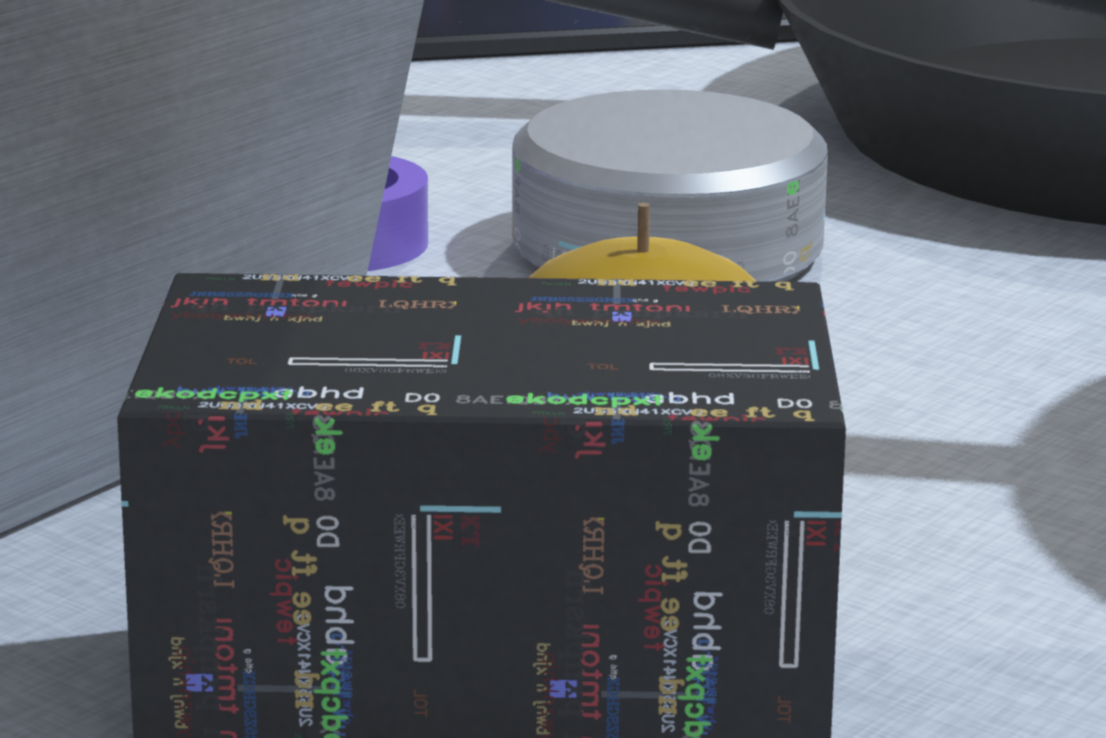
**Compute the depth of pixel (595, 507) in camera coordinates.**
0.513 m

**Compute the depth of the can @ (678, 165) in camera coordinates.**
0.772 m

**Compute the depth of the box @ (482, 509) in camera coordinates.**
0.514 m

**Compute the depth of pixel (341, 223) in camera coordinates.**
0.689 m

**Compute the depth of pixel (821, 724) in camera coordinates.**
0.528 m

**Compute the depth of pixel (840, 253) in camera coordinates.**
0.814 m

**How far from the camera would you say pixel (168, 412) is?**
0.509 m

